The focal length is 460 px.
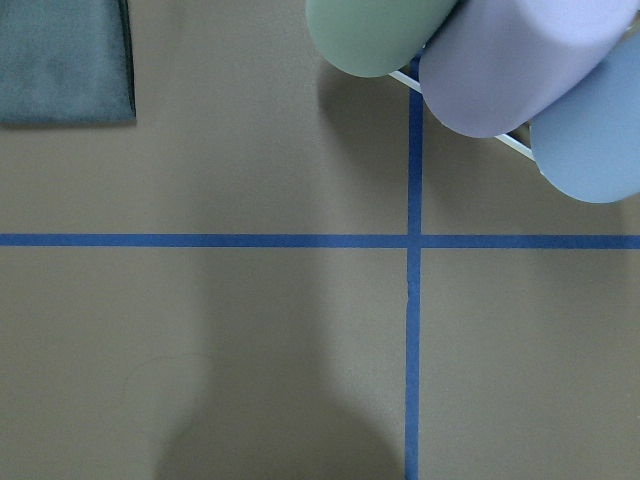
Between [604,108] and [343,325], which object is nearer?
[604,108]

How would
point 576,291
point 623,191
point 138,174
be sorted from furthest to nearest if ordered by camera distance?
point 138,174 > point 576,291 > point 623,191

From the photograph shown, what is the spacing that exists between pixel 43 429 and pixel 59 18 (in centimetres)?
33.0

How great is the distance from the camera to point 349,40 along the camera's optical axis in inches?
9.98

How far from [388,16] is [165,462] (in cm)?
35.9

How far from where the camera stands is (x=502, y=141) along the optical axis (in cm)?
33.7

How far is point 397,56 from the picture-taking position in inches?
10.40

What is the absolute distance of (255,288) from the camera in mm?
359

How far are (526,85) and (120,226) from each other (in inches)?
11.93

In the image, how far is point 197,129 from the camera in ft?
1.176

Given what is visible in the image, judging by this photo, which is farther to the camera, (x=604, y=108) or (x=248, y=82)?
(x=248, y=82)

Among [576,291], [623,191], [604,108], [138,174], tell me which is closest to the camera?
[604,108]

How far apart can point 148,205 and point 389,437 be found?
25.9cm

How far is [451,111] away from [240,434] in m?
0.283

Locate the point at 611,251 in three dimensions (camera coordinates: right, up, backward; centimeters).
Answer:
(20.9, -0.9, -33.3)

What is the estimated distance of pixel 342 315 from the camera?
0.353 meters

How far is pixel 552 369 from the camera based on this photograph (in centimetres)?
33.9

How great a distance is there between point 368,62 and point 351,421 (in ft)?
0.846

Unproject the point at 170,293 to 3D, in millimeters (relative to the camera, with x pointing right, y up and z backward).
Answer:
(-119, -43, -365)

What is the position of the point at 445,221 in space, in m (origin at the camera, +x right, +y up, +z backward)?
(0.092, 0.013, -0.343)

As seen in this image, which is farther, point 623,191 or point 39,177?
point 39,177

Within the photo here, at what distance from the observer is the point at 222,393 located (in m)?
0.364

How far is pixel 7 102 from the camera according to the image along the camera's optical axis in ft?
1.179
